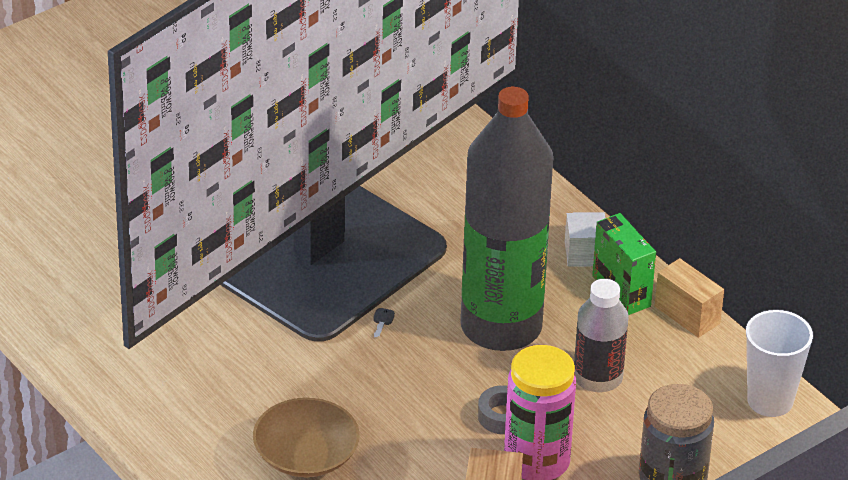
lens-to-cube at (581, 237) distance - 345 cm.
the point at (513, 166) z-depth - 322 cm.
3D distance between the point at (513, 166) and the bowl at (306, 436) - 35 cm.
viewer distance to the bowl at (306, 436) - 327 cm.
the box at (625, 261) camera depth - 338 cm.
